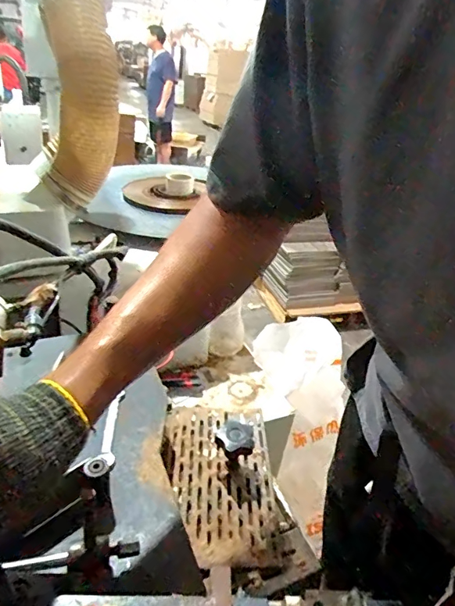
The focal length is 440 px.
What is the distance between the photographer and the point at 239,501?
0.537 metres

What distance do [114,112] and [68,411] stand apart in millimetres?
677

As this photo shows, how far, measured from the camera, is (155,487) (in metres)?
0.472

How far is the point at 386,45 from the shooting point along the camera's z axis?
0.251 meters

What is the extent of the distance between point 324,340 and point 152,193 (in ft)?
2.320

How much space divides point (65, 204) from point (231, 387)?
1.898ft

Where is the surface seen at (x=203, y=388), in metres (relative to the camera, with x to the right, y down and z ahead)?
(-0.056, 0.202, 1.086)

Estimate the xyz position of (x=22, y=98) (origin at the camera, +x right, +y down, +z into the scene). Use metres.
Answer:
(-0.643, -0.644, 1.341)

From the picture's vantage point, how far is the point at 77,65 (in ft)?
2.417

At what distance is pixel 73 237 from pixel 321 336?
0.780 metres

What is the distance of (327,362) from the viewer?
129.3 cm

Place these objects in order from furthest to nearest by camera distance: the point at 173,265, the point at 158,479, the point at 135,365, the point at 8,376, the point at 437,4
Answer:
the point at 8,376 → the point at 158,479 → the point at 173,265 → the point at 135,365 → the point at 437,4

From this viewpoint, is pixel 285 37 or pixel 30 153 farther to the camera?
pixel 30 153

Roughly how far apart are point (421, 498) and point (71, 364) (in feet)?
1.148

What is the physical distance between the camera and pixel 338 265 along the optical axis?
95.69 inches

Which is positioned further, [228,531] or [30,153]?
[30,153]

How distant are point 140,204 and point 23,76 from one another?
2.055 feet

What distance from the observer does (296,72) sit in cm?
31.8

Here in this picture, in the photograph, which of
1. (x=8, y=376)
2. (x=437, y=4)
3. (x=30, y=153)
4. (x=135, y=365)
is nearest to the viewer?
(x=437, y=4)

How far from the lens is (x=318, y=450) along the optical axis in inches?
53.36

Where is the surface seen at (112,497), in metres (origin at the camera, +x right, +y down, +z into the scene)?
(-0.113, 0.190, 0.457)

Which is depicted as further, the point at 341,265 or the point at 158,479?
the point at 341,265

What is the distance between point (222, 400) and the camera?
107.2 centimetres
